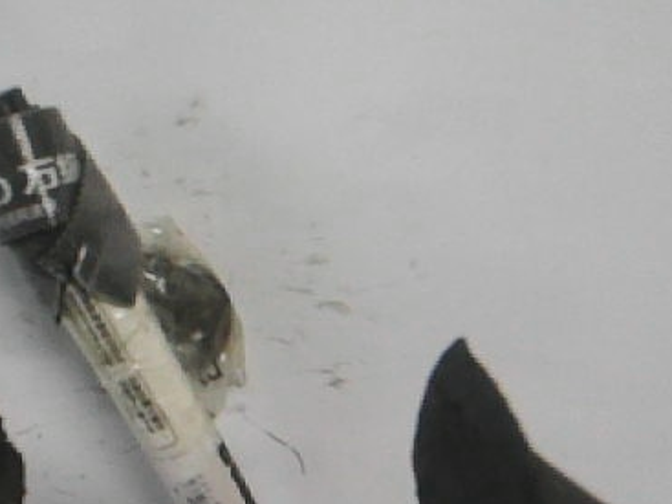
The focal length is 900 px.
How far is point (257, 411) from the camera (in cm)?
20.2
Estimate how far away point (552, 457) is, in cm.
20.2
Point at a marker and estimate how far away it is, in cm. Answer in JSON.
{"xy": [149, 314], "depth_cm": 17.3}
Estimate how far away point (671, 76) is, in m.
0.166
